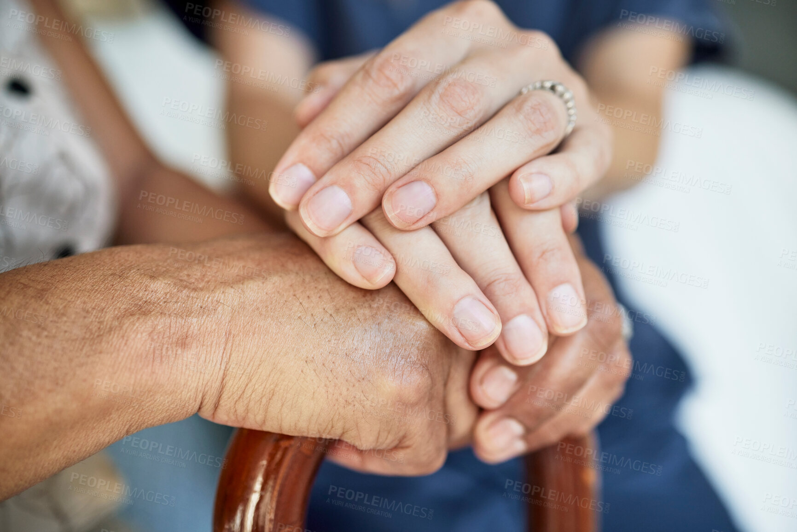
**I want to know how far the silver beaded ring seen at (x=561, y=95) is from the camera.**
Around 198 millimetres.

